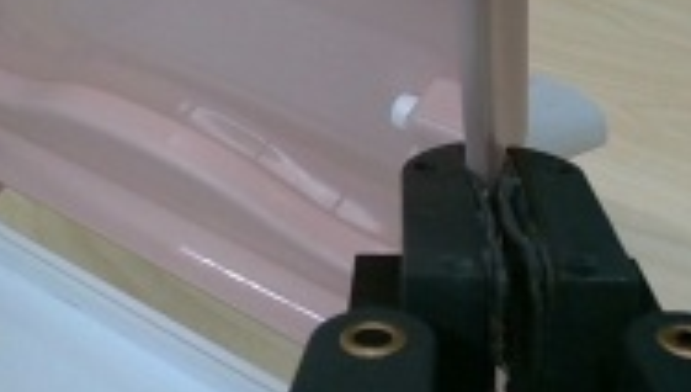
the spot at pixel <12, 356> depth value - 9.6 inches
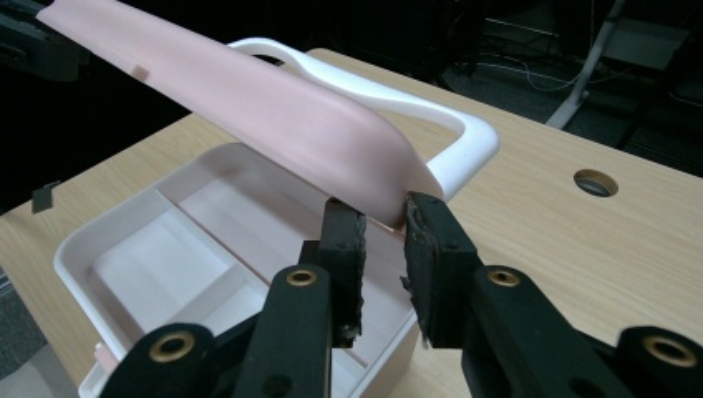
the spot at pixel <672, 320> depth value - 12.7 inches
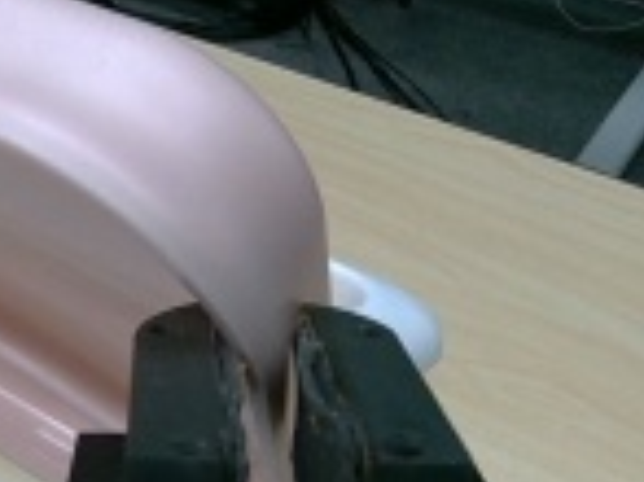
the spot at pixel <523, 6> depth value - 78.1 inches
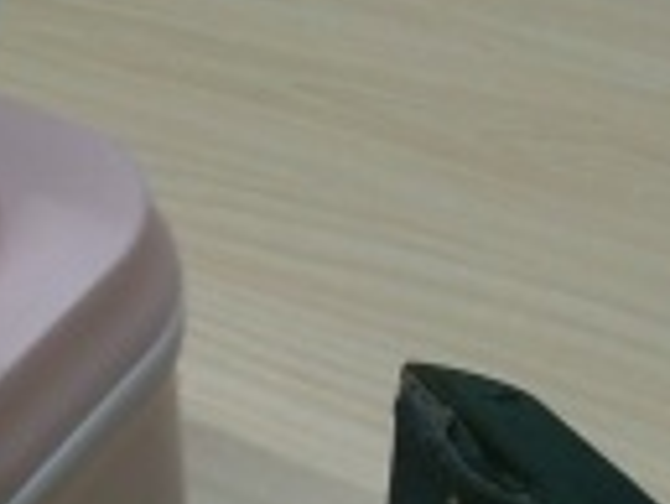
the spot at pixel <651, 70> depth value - 17.8 inches
